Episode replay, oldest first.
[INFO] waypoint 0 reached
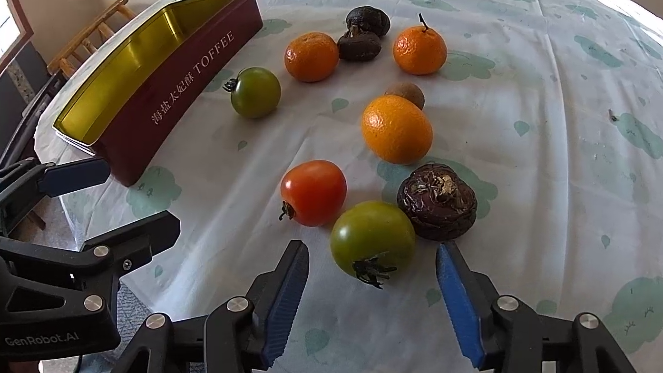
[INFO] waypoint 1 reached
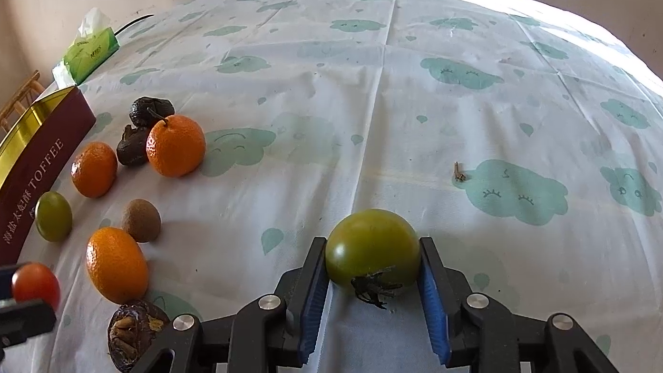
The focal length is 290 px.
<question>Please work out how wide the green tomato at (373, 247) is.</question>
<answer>3.5cm</answer>
